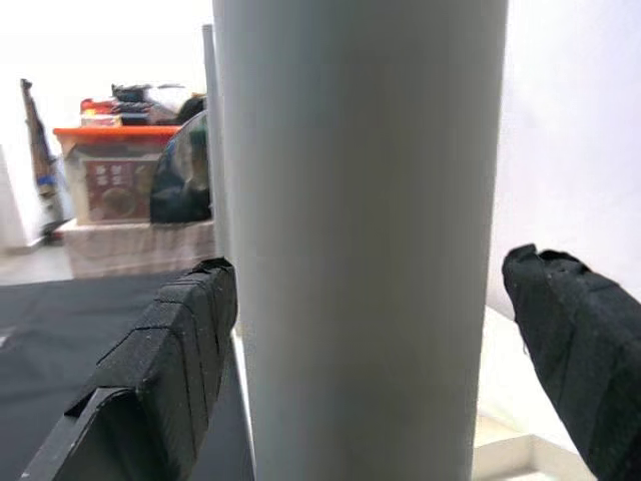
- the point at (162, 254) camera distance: 1.159 metres.
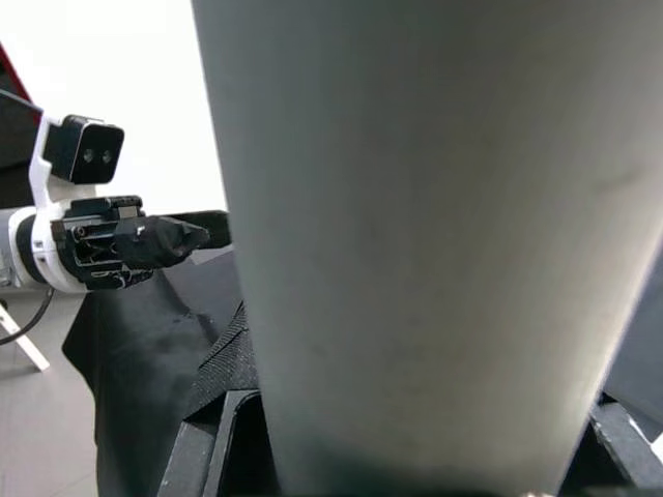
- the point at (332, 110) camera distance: 0.038 metres.
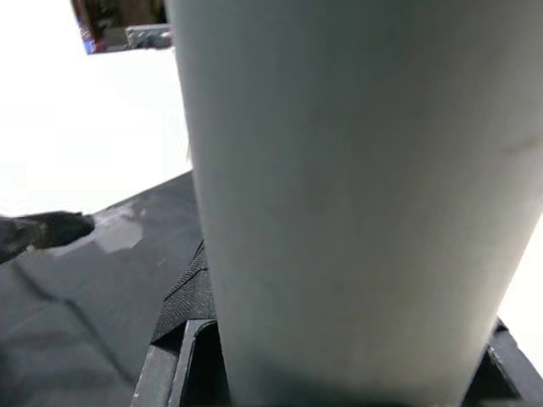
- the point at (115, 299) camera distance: 0.361 metres.
